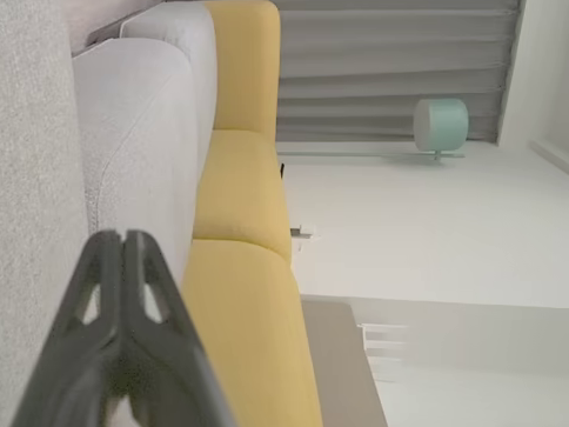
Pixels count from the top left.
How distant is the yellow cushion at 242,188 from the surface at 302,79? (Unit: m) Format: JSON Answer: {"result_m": 1.780}
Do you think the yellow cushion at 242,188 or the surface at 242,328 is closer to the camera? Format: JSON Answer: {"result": "surface at 242,328"}
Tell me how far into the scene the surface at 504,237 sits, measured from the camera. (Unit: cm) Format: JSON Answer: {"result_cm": 273.0}
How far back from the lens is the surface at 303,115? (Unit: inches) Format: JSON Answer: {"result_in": 152.0}
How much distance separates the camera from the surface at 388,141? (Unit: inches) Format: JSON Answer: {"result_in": 156.3}
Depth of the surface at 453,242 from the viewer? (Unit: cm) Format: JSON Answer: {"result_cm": 264.5}
